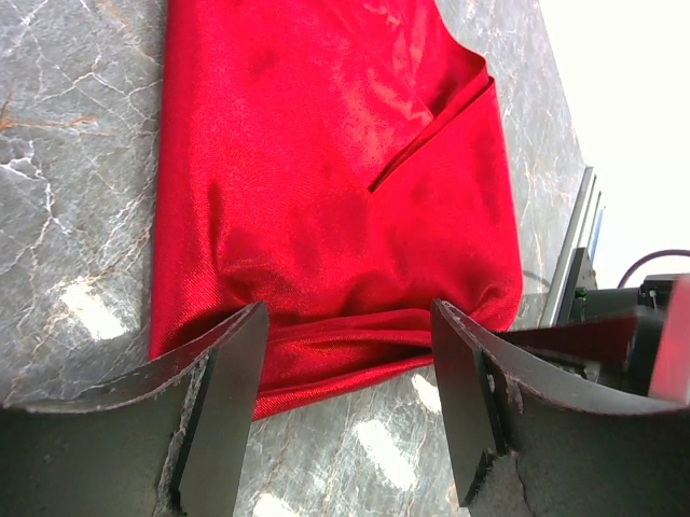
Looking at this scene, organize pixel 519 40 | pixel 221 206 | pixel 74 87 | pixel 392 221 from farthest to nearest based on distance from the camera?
pixel 519 40
pixel 392 221
pixel 221 206
pixel 74 87

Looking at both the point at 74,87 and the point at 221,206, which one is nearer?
the point at 74,87

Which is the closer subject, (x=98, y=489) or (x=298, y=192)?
(x=98, y=489)

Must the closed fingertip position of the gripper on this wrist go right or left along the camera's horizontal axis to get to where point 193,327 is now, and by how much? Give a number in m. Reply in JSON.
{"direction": "left", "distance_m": 0.049}

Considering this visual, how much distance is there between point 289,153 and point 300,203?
21mm

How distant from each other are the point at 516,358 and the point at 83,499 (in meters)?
0.08

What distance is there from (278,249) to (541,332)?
129mm

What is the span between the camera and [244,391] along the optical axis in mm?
123

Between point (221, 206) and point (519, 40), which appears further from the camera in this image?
point (519, 40)

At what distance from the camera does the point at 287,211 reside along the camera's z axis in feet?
0.56

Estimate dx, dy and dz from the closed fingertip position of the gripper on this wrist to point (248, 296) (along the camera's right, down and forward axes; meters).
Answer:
(-0.036, -0.005, 0.005)

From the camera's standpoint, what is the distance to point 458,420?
0.11 meters

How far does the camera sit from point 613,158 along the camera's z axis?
0.63 metres

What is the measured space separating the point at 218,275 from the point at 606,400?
116 millimetres

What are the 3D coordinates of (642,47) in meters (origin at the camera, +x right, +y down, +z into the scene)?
(0.370, -0.270, 0.531)

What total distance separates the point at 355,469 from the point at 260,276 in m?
0.10

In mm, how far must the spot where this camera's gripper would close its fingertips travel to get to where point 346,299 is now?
36

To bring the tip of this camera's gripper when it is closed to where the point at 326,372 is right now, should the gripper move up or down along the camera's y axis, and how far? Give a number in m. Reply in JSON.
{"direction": "down", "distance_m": 0.028}

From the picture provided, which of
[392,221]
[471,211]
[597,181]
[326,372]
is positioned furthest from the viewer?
[597,181]

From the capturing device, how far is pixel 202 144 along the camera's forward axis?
0.14m

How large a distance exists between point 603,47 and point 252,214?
0.60 meters

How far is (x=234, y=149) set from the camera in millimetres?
154

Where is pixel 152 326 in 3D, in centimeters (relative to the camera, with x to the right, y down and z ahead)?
(-6.0, 2.0, 12.7)

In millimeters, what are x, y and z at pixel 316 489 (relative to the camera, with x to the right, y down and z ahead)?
(-14, 93, 169)

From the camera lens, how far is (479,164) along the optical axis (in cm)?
28.1

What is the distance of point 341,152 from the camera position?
0.653ft

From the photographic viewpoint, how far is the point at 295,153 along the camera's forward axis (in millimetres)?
177
